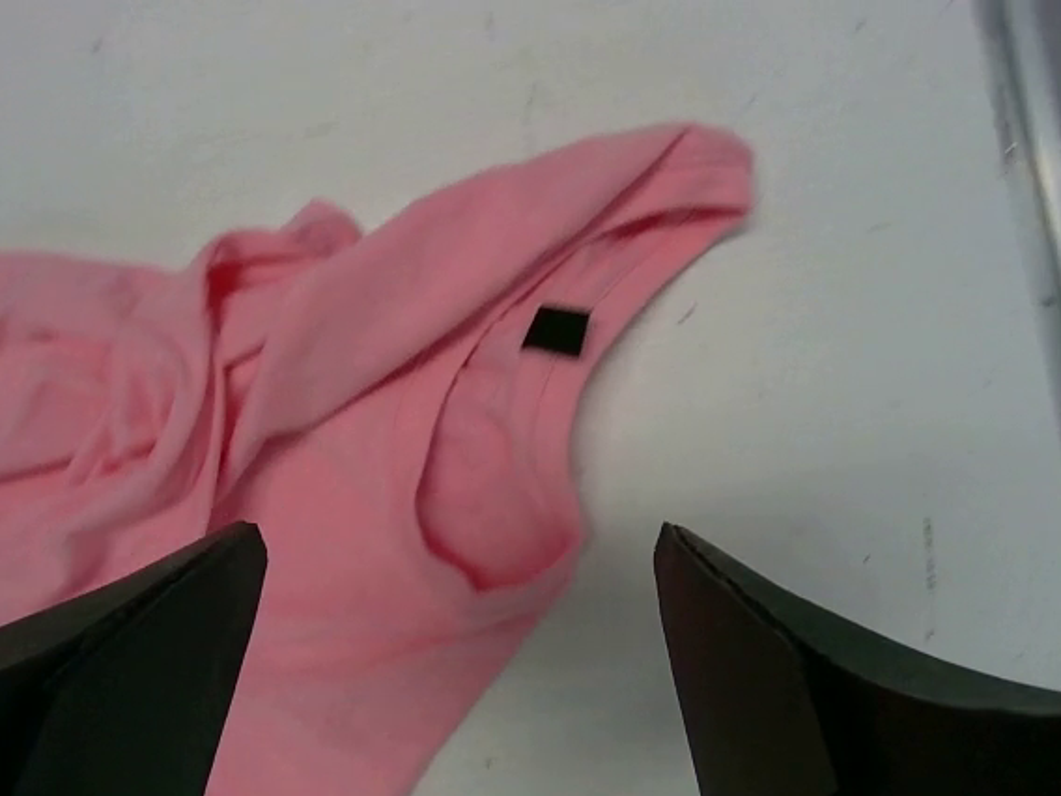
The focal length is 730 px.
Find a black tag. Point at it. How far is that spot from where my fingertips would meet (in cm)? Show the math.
Where the fingertips would meet: pixel (458, 541), depth ~ 14.9 cm
Black tag: pixel (555, 331), depth ~ 24.2 cm
Ahead = object depth - fingertip depth = 24.2 - 14.9 = 9.3 cm
Right of the fingertips ~ 2.8 cm
Down from the fingertips ~ -5.9 cm
Straight-line distance = sqrt(ahead**2 + right**2 + down**2) = sqrt(9.3**2 + 2.8**2 + (-5.9)**2) = 11.4 cm
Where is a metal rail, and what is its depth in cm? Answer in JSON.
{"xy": [1041, 150], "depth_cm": 26.5}
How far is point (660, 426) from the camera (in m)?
0.276
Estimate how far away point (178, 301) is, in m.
0.255
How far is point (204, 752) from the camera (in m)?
0.119
